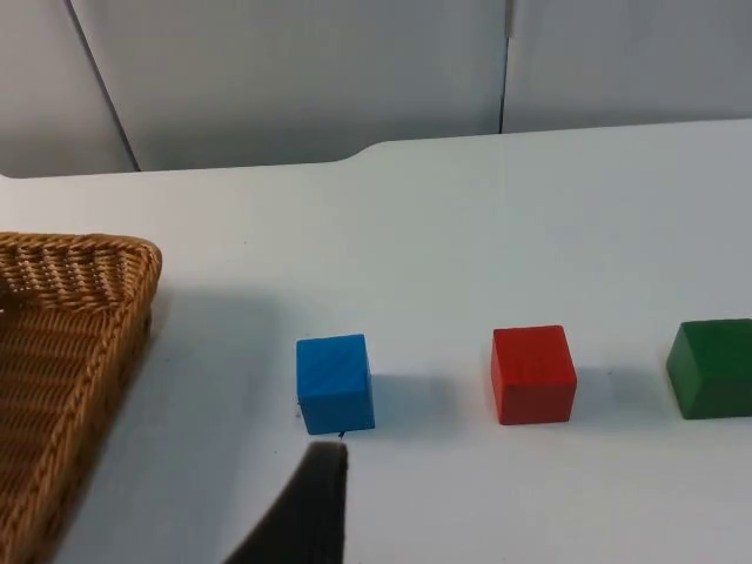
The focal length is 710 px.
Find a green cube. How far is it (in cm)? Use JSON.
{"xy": [711, 369], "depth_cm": 45.0}
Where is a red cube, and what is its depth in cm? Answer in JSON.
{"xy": [534, 374], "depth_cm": 45.6}
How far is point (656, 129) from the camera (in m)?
0.691
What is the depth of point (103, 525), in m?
0.463
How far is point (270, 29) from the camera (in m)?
0.663
